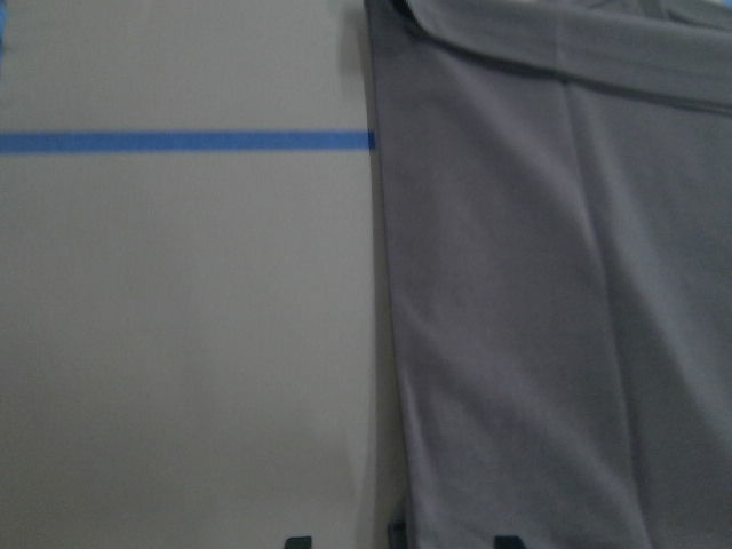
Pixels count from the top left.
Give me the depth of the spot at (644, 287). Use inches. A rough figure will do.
The camera is 10 in from the spot at (644, 287).
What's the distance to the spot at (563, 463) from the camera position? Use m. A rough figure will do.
That's 0.22 m.
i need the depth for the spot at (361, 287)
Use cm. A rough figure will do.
The spot at (361, 287) sits about 23 cm away.
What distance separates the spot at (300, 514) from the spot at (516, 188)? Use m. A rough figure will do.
It's about 0.17 m.
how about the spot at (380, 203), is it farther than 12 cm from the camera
Yes
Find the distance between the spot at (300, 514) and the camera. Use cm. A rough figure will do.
The camera is 20 cm from the spot at (300, 514).
